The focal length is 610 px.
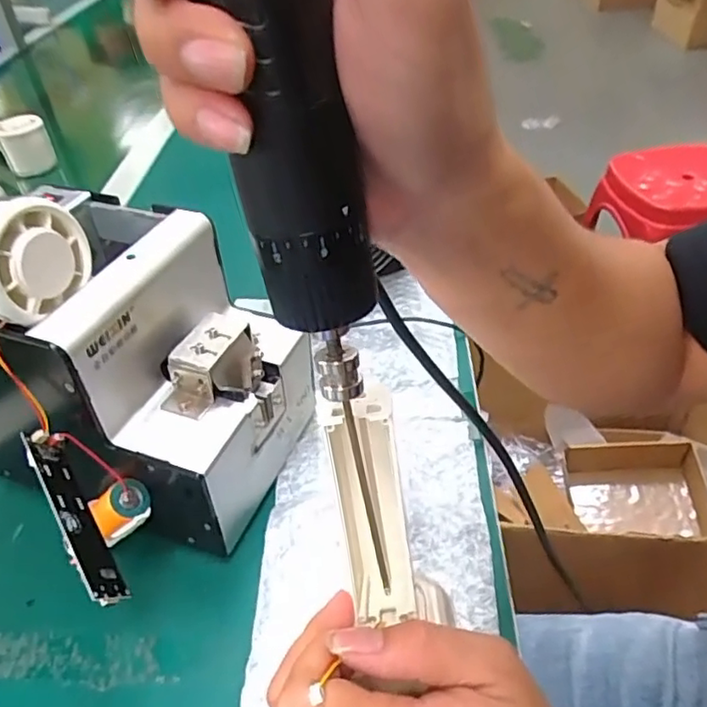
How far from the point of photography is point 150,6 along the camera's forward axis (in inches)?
5.41

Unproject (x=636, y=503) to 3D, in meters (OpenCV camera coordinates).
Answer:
(0.442, 0.234, 0.955)

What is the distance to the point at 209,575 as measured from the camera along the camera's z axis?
0.34 meters

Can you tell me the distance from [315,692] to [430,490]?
192mm

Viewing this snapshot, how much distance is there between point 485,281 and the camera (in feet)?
0.73

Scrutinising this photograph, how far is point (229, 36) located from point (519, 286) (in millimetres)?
138

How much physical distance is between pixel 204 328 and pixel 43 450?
10.1cm

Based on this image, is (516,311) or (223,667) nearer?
(516,311)

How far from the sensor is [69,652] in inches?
12.32

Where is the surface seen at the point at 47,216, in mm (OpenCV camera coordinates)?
(-141, -63, 283)

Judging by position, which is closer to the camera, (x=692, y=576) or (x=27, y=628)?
(x=27, y=628)

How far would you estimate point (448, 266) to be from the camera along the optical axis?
21.5 centimetres

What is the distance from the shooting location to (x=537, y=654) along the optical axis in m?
0.45

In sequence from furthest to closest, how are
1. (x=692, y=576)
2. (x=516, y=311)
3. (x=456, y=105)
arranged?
(x=692, y=576) → (x=516, y=311) → (x=456, y=105)

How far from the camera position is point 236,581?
33.6cm

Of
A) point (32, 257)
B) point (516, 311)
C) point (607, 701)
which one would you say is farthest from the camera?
point (607, 701)

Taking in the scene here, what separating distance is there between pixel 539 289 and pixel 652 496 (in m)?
0.86

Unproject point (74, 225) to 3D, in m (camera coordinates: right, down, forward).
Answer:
(-0.135, -0.062, 0.296)

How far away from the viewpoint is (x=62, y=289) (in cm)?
29.4

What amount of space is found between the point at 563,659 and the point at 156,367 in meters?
0.35

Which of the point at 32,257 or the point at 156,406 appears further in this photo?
the point at 156,406

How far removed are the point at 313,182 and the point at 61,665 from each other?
0.28 meters

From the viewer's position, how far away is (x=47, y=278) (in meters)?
0.29
